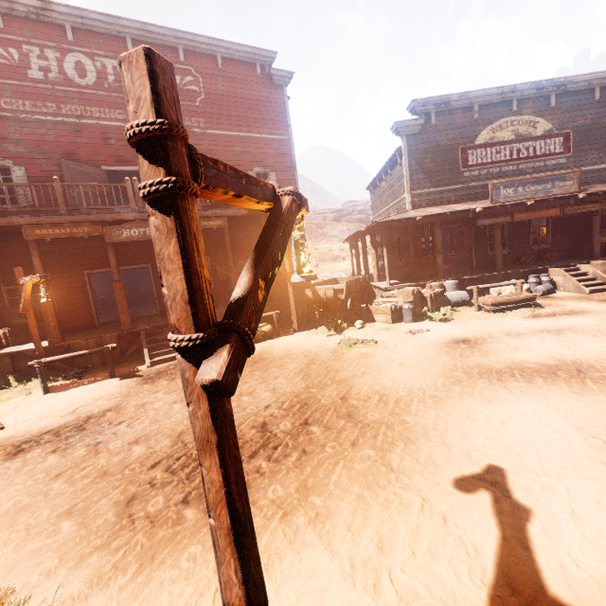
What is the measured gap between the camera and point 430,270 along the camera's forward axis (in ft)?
45.5

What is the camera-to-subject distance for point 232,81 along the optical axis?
47.2ft

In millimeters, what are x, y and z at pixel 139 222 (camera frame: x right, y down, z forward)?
(-5412, -2682, 10039)

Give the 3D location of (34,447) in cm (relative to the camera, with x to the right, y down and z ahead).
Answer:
(-461, 248, 521)

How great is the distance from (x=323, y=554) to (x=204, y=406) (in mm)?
2224

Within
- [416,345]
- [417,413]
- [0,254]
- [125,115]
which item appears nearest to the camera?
[417,413]

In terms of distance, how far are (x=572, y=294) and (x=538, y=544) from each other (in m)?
12.3

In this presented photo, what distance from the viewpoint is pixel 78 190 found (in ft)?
36.4

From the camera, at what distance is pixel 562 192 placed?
12203 mm

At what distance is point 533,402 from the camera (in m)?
4.55

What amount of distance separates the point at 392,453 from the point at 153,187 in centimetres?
395

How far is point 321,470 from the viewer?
3.70 metres

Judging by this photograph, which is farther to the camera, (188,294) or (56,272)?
(56,272)

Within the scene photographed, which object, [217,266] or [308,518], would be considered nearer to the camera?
[308,518]

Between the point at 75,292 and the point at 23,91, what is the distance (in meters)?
7.36

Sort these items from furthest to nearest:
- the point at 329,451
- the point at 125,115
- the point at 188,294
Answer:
the point at 125,115 > the point at 329,451 > the point at 188,294

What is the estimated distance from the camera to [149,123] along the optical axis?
1.15m

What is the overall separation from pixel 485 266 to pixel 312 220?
51.7 meters

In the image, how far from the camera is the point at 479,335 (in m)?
8.03

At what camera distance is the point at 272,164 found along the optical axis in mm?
15570

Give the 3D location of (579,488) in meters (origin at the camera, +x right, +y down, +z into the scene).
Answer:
(2.72, 1.81, 2.97)

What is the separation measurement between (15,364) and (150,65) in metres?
11.8

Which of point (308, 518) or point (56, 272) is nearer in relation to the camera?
point (308, 518)
